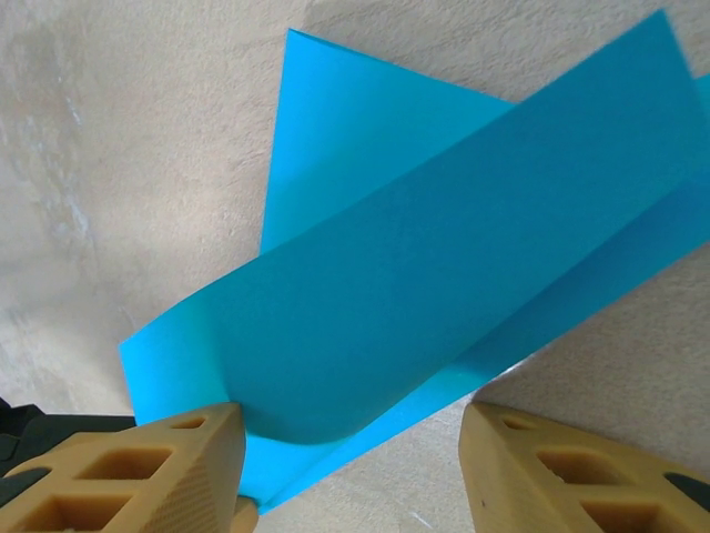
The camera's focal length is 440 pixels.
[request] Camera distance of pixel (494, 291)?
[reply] 0.065 meters
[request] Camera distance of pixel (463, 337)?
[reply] 0.070 meters
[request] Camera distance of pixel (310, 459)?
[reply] 0.105 meters
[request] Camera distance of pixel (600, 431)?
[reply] 0.076 meters
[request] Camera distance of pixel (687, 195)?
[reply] 0.056 meters
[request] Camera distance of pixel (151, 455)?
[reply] 0.072 meters
